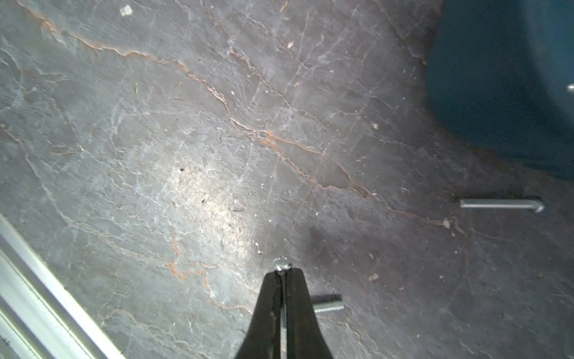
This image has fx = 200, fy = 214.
Between the point at (137, 119) and the point at (510, 52), the one more in the foreground is the point at (510, 52).
Seen from the camera, the point at (393, 229) lies at a depth of 13 cm.
The distance between the lens and the point at (334, 348) is 13 cm.
In this image, the depth of the point at (384, 320) is roughly 13 cm.
The point at (158, 338) lies at roughly 13 cm from the camera.
